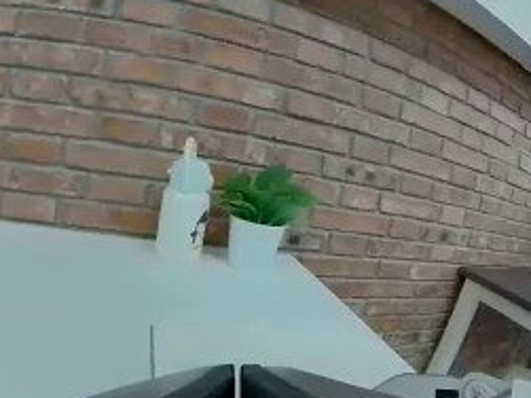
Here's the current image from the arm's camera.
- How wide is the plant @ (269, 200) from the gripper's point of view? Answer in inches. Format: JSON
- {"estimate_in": 3.9}
